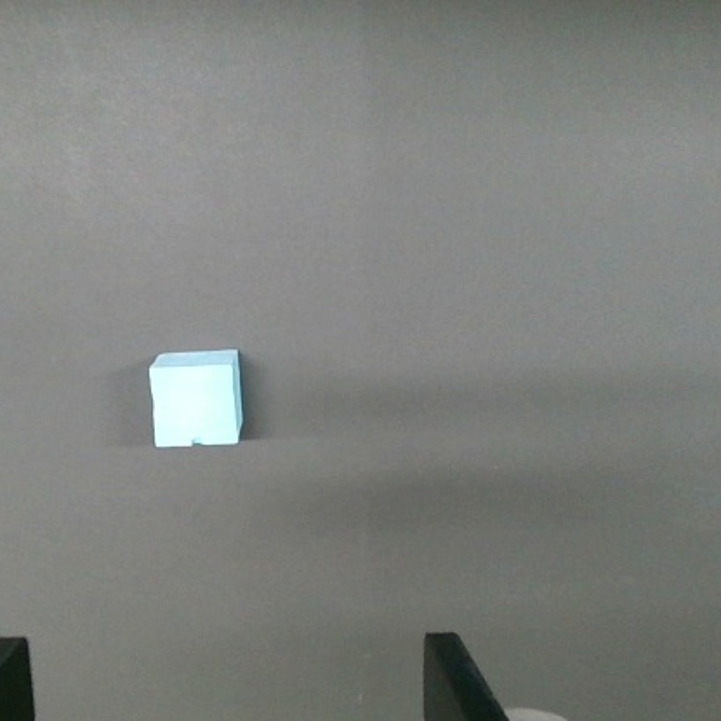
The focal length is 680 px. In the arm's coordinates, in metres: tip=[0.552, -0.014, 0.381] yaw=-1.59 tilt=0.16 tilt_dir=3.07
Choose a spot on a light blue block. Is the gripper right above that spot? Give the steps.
Light blue block: at (195, 386)
Where the gripper would land: (264, 384)
Error right in the picture ≈ -0.046 m
Error up in the picture ≈ 0.012 m
Picture right, in the arm's axes = (cos(yaw), sin(yaw)) = (cos(-1.59), sin(-1.59)) = (-0.019, -1.000)
Picture up, in the arm's axes = (-sin(yaw), cos(yaw)) = (1.000, -0.019)
Move = error right · picture right + error up · picture up = -0.046 · (-0.019, -1.000) + 0.012 · (1.000, -0.019) = (0.013, 0.046) m
New position = tip + move = (0.552, -0.014) + (0.013, 0.046) = (0.565, 0.032) m
Distance to move = √(0.013² + 0.046²) = 0.048 m
Lined up (within 0.02 m)? 0.048 ≥ 0.02, so no
